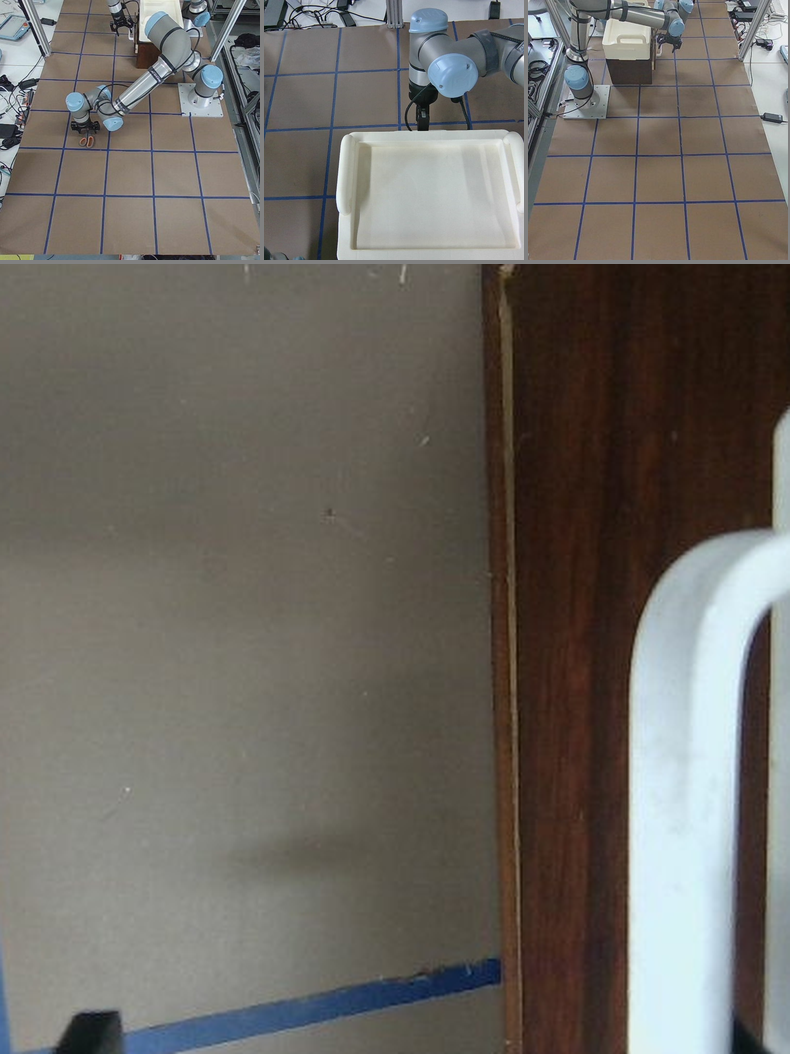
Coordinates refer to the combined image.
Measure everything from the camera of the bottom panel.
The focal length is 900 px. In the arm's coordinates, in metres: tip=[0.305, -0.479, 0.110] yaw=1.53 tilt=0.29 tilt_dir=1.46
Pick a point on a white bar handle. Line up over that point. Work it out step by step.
White bar handle: pixel (689, 812)
Going straight down, the gripper lands at: (257, 850)
Error right in the picture: about 0.031 m
Error up in the picture: about 0.045 m
Picture right, in the arm's axes = (cos(yaw), sin(yaw)) = (cos(1.53), sin(1.53)) = (0.041, 0.999)
Picture up, in the arm's axes = (-sin(yaw), cos(yaw)) = (-0.999, 0.041)
Move = error right * picture right + error up * picture up = 0.031 * (0.041, 0.999) + 0.045 * (-0.999, 0.041) = (-0.044, 0.033) m
Goal = tip + move = (0.305, -0.479) + (-0.044, 0.033) = (0.261, -0.446) m
Distance to move = sqrt((-0.044)^2 + 0.033^2) = 0.055 m
Lined up before moving (within 0.02 m)? 0.055 >= 0.02, so no
